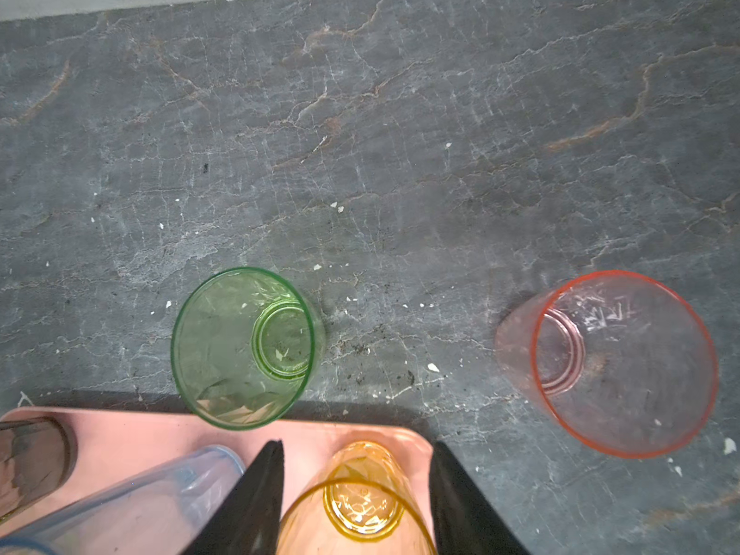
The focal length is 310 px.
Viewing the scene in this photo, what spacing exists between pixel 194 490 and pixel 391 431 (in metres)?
0.133

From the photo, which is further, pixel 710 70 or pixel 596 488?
pixel 710 70

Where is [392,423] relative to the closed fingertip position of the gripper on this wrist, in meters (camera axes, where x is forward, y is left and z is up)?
(0.151, -0.023, -0.057)

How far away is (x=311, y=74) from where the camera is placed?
0.293 meters

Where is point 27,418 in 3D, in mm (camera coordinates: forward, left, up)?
(251, 294, -113)

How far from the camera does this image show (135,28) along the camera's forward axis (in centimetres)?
31.4

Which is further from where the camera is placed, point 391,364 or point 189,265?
point 189,265

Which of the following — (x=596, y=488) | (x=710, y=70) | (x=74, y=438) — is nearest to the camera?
(x=596, y=488)

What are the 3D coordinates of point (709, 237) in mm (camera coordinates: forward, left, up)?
(253, -260, 29)

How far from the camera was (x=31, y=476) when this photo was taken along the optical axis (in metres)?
0.216

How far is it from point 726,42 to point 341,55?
0.324m

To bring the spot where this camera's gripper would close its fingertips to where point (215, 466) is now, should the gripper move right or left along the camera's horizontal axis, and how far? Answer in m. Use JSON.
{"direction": "left", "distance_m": 0.104}

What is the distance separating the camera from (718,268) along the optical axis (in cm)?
24.9

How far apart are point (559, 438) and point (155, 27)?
0.513 meters

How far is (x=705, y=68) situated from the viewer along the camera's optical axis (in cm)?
27.3

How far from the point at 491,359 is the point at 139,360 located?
29.7cm

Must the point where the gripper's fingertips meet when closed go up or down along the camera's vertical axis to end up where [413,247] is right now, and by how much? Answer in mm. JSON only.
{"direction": "up", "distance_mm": 74}

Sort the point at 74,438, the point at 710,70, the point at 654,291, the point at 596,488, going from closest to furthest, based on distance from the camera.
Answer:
the point at 654,291
the point at 596,488
the point at 74,438
the point at 710,70

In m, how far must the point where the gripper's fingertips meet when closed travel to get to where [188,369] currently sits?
0.131

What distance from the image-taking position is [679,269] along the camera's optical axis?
251 mm

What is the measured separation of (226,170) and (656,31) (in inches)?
15.48

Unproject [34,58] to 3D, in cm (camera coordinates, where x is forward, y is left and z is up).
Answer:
(31.7, 36.1, 22.1)

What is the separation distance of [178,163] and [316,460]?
0.279m

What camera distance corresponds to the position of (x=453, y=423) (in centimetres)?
24.2

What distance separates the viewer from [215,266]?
272mm

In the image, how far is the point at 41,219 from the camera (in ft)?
0.949
